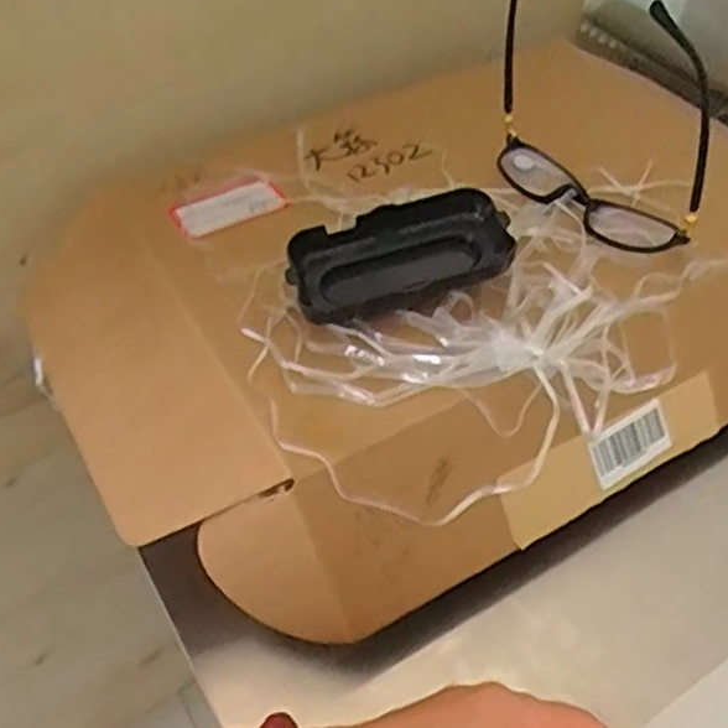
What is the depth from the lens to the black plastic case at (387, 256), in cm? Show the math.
Edge pixels: (288, 283), (507, 215)
True size across the line of sight ≈ 11.6 cm
Apparent size = √((507 - 288)² + (283 - 215)²) = 229 px
Focal length ≈ 850 px
Distance from the camera = focal length · true size / apparent size = 850 · 11.6 / 229 = 43.1 cm
